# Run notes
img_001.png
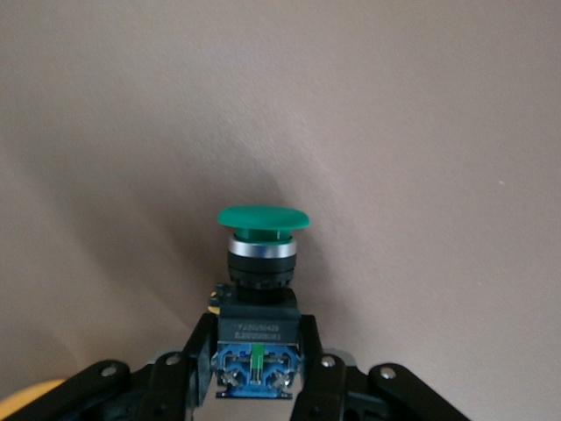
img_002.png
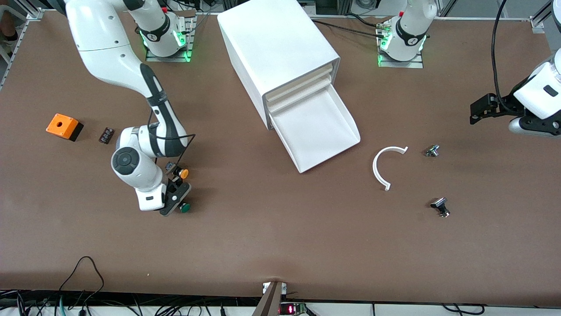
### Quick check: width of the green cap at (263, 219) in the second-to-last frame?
about 1.6 cm

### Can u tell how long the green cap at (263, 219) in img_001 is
about 3.6 cm

